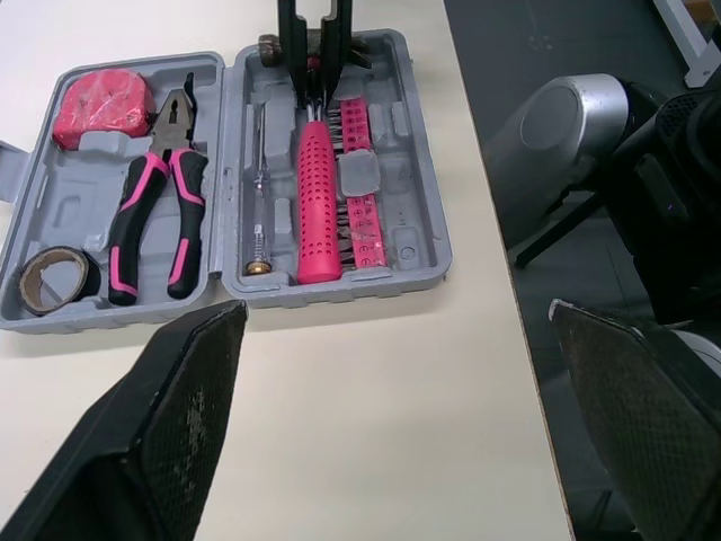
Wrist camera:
### Give me the direct distance from the tool case located at (63, 194) to the pliers located at (171, 154). In inches, please.
3.0

### i wonder if the tape roll is wider than 2 inches
Reply YES or NO.
NO

